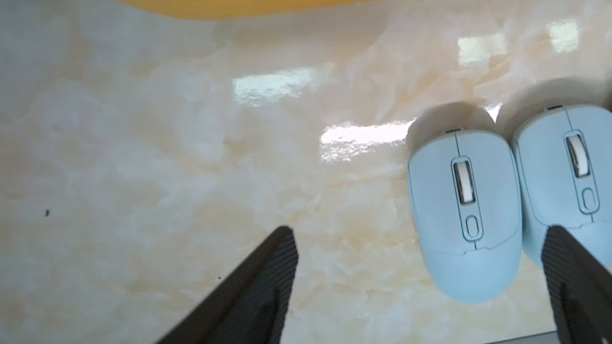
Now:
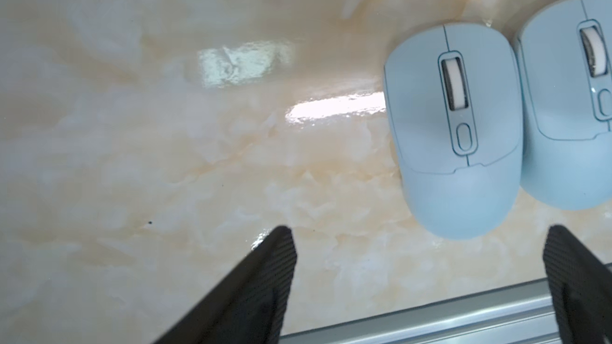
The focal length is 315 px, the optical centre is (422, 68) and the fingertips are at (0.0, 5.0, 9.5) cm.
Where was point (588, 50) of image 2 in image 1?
[573, 155]
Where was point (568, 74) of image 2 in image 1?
[557, 175]
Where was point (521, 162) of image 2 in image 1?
[521, 239]
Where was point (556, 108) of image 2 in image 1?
[548, 202]
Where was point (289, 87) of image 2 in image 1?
[332, 173]
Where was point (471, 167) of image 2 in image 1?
[478, 250]
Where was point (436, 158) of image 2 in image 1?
[449, 242]
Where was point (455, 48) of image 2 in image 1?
[464, 153]
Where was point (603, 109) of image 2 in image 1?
[586, 204]
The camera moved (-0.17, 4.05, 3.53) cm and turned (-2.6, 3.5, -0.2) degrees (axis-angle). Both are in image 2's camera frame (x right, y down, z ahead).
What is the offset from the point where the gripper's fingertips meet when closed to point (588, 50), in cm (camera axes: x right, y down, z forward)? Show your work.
Match in image 1: (573, 155)
Lens distortion: small, but non-square pixels can throw off triangulation
Depth by eye ≈ 12.8 cm
Right of the camera = (x − centre x) × depth ÷ focal length = (588 − 422) × 12.8 ÷ 315 = 6.7 cm
Down from the camera = (y − centre y) × depth ÷ focal length = (50 − 68) × 12.8 ÷ 315 = -0.7 cm
Offset = (right, down, depth) − fingertips = (6.7, -0.7, 12.8) − (0.0, 5.0, 9.5) = (6.7, -5.7, 3.3) cm
Is that point where the fingertips would close? no
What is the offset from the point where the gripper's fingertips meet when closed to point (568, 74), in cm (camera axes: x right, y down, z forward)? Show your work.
Match in image 1: (557, 175)
Lens distortion: small, but non-square pixels can throw off triangulation
Depth by eye ≈ 12.9 cm
Right of the camera = (x − centre x) × depth ÷ focal length = (568 − 422) × 12.9 ÷ 315 = 6.0 cm
Down from the camera = (y − centre y) × depth ÷ focal length = (74 − 68) × 12.9 ÷ 315 = 0.2 cm
Offset = (right, down, depth) − fingertips = (6.0, 0.2, 12.9) − (0.0, 5.0, 9.5) = (6.0, -4.8, 3.4) cm
Is that point where the fingertips would close? no
